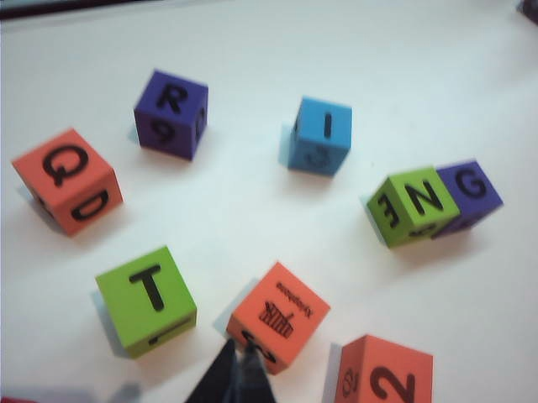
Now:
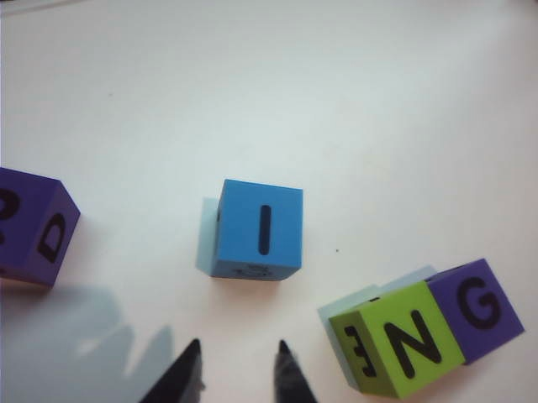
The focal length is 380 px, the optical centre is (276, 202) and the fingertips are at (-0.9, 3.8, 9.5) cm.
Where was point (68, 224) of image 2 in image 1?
[205, 119]
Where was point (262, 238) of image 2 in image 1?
[326, 129]
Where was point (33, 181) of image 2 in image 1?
[194, 86]
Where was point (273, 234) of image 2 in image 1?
[333, 129]
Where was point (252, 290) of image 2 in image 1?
[313, 182]
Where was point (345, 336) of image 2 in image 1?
[378, 206]
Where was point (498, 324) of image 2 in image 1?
[484, 197]
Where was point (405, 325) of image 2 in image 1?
[419, 187]
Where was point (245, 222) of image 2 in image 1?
[315, 121]
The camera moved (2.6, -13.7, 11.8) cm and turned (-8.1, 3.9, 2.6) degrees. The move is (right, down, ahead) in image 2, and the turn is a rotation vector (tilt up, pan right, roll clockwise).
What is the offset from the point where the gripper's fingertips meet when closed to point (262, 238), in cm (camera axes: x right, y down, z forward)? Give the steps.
Same point in image 1: (326, 129)
Lens distortion: small
With the camera's turn undone = (326, 129) rotated by (8.1, -3.9, -2.6) degrees = (297, 70)
Disparity in y = 70 - 238 = -168 px
Pixels from centre = 70 - 202 = -132 px
Depth = (focal length * move down - pixels from centre * move ahead) / disparity = (380 * (-13.7) - (-132) * 11.8) / (-168) = (-5206 - (-1557.6)) / (-168) = -3648.4 / (-168) = 21.7 cm
Right of the camera = (x - centre x) * depth / focal length = (262 - 276) * 21.7 / 380 = -0.8 cm
Down from the camera = (y - centre y) * depth / focal length = (238 - 202) * 21.7 / 380 = 2.1 cm
From the fingertips = (right, down, depth) - fingertips = (-0.8, 2.1, 21.7) - (-0.9, 3.8, 9.5) = (0.1, -1.7, 12.2) cm
Would closing now pinch that exact spot? no
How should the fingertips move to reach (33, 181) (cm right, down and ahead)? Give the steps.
Same point in image 1: (194, 86)
Lens distortion: small
With the camera's turn undone = (194, 86) rotated by (8.1, -3.9, -2.6) degrees = (154, 26)
Disparity in y = 26 - 181 = -155 px
Pixels from centre = 26 - 202 = -176 px
Depth = (focal length * move down - pixels from centre * move ahead) / disparity = (380 * (-13.7) - (-176) * 11.8) / (-155) = (-5206 - (-2076.8)) / (-155) = -3129.2 / (-155) = 20.2 cm
Right of the camera = (x - centre x) * depth / focal length = (33 - 276) * 20.2 / 380 = -12.9 cm
Down from the camera = (y - centre y) * depth / focal length = (181 - 202) * 20.2 / 380 = -1.1 cm
From the fingertips = (right, down, depth) - fingertips = (-12.9, -1.1, 20.2) - (-0.9, 3.8, 9.5) = (-12.0, -4.9, 10.7) cm
Would closing now pinch that exact spot? no
